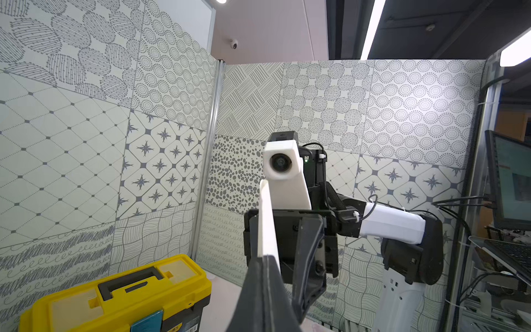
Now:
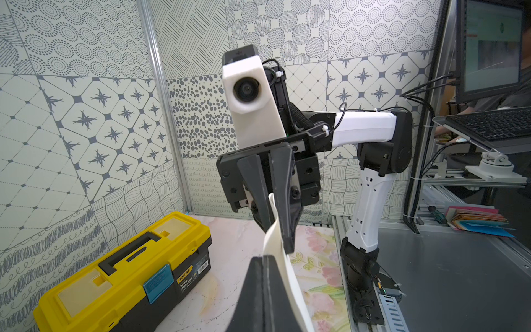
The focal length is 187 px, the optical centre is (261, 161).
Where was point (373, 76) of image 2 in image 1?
[403, 178]
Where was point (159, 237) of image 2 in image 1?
[162, 276]
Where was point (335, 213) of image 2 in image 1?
[350, 317]
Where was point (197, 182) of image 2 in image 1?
[210, 231]
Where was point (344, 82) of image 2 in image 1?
[373, 175]
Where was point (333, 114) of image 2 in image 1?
[364, 203]
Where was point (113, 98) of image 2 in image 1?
[172, 137]
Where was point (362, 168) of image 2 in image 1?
[387, 267]
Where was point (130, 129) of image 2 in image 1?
[173, 165]
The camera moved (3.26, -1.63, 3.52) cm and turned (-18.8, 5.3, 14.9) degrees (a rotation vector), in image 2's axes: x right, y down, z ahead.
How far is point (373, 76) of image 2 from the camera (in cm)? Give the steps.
Same point in image 1: (403, 178)
Lens distortion: small
With the camera's turn undone = (403, 178) rotated by (18.8, -5.3, -14.9) degrees = (376, 82)
Parallax in y = 82 - 76 = 6 px, too small to triangulate
Depth: about 64.4 cm
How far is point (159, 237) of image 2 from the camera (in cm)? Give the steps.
Same point in image 1: (162, 276)
Lens distortion: small, but non-square pixels can throw off triangulation
Depth: about 53.5 cm
